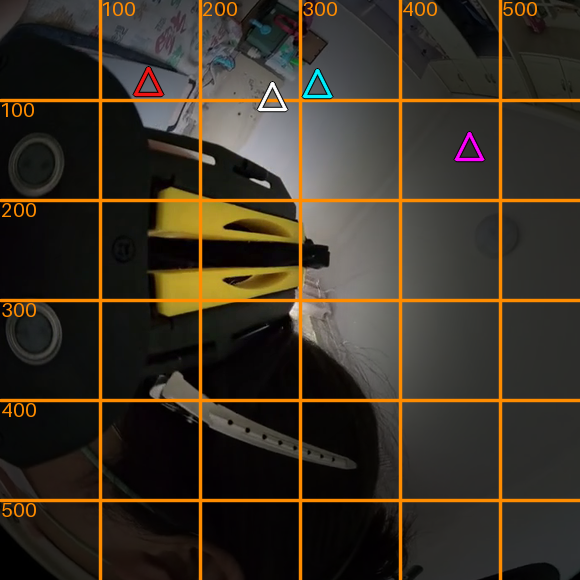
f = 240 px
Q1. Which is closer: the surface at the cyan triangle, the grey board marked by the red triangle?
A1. Comparing the surface at the cyan triangle with the grey board marked by the red triangle, the nearer to the camera is the grey board marked by the red triangle.

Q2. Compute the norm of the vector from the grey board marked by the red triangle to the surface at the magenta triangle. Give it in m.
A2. The actual distance between the grey board marked by the red triangle and the surface at the magenta triangle is close to 3.82 m.

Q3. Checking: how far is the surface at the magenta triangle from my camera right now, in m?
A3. The surface at the magenta triangle sits 2.30 m from the camera.

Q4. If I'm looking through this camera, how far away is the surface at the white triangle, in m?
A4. Along the camera's viewing axis, the surface at the white triangle is 2.72 m out.

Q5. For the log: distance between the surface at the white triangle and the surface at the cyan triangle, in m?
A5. Measured point to point, the surface at the white triangle and the surface at the cyan triangle are 0.72 m apart.

